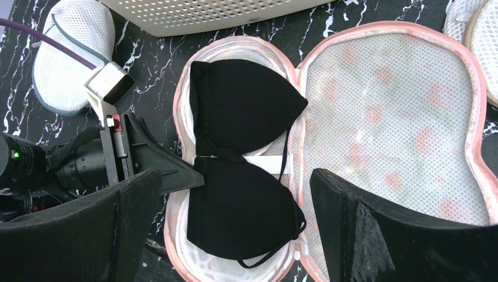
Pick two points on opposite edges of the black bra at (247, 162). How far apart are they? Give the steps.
Physical size ≈ 24.6 cm
Edges: (245, 267), (249, 61)
Size in the image = √((249 - 245)² + (267 - 61)²) = 206 px
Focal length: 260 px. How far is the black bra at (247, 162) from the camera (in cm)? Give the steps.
Depth = focal length · physical size / size in the image = 260 · 24.6 / 206 = 31.0 cm
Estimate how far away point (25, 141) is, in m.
0.23
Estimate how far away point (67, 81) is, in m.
0.42
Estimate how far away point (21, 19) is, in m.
0.54
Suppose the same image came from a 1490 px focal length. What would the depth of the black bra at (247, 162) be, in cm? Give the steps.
Depth = focal length · physical size / size in the image = 1490 · 24.6 / 206 = 177.9 cm
